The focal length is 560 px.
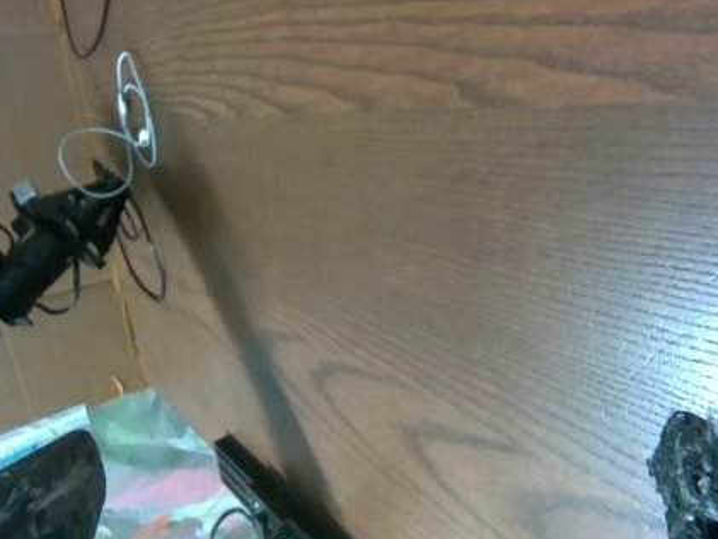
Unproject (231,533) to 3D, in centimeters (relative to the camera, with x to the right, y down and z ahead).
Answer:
(-14.1, 29.1, 60.7)

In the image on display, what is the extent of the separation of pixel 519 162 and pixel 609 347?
0.300 feet

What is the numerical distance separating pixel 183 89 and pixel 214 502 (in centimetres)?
90.6

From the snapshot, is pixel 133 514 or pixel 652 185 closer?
pixel 652 185

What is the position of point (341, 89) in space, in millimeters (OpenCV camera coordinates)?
(-10, -110, 340)

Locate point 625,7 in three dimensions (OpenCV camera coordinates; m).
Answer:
(0.097, -0.096, 0.201)

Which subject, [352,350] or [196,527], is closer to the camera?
[352,350]

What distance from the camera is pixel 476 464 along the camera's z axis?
0.333 m

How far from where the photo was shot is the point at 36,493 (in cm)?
8.1

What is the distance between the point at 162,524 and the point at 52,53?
0.862m

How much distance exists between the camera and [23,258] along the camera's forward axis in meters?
0.596

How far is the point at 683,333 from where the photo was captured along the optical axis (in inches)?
8.45

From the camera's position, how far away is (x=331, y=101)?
35.1 centimetres

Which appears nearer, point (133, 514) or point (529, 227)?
point (529, 227)

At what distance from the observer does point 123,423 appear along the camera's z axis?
38.97 inches

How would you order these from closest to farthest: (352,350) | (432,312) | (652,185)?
(652,185) < (432,312) < (352,350)

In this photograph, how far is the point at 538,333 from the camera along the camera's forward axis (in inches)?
10.66

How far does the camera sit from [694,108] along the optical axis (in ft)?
0.626

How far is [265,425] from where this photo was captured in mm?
587

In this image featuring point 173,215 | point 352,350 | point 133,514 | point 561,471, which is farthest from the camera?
point 133,514

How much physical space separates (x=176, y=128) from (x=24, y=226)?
22.8 cm

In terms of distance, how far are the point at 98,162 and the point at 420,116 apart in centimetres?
70.1

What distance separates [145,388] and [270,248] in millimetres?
654
